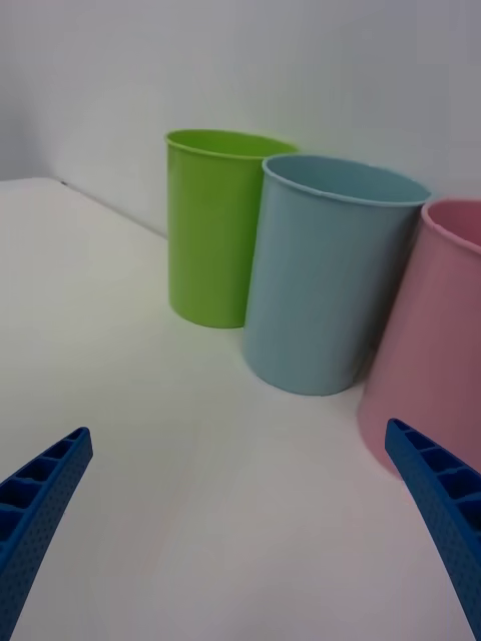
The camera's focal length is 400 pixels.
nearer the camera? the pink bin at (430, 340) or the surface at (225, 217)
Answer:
The pink bin at (430, 340).
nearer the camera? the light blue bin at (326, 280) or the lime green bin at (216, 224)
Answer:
The light blue bin.
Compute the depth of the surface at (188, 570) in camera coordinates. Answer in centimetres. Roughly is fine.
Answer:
28 cm.
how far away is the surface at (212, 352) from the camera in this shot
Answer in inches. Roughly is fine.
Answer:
19 in.
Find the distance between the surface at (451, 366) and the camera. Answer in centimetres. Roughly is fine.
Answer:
29 cm.
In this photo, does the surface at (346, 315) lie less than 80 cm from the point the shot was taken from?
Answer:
Yes.
